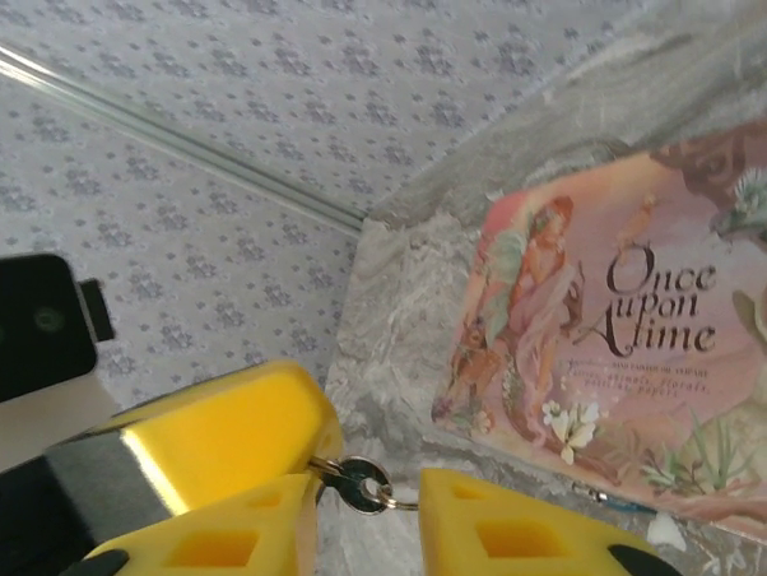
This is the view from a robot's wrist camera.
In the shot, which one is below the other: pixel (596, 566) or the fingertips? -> Pixel (596, 566) appears below the fingertips in the shot.
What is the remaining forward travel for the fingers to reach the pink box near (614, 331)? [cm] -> Estimated 15.2cm.
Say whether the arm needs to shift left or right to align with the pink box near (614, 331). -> right
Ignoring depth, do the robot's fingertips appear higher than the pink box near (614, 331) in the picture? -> No.
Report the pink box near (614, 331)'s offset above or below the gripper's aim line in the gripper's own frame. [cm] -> It's 4.7cm down.
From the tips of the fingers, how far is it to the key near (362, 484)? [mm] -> 17mm in a straight line.
